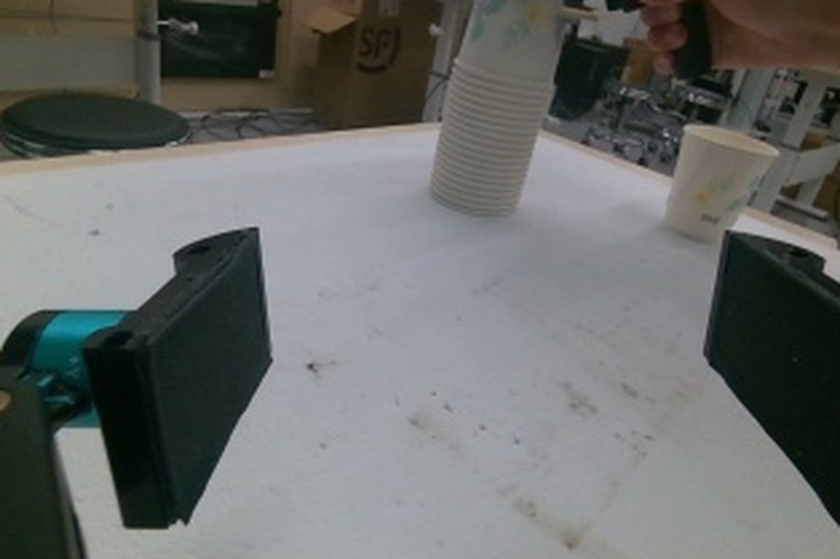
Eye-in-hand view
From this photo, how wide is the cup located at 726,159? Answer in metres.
0.058 metres.
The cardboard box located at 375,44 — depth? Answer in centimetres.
261.5 centimetres.
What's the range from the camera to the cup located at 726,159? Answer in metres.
0.440 metres.
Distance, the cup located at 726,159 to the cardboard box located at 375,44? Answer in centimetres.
239.9 centimetres.
